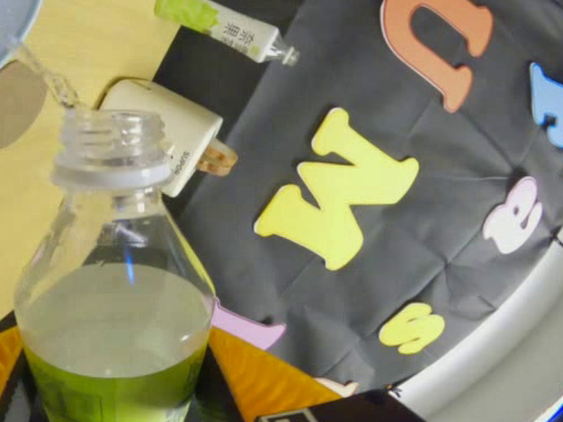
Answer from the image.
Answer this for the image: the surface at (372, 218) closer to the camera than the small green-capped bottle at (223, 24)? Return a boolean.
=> false
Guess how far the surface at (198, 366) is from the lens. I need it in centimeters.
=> 11.1 centimeters
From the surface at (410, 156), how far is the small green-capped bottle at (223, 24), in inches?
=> 22.2 inches
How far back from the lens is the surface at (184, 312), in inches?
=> 3.9 inches
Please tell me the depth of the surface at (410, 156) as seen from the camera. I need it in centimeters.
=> 80.2 centimeters
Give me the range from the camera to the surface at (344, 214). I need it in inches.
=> 32.7 inches
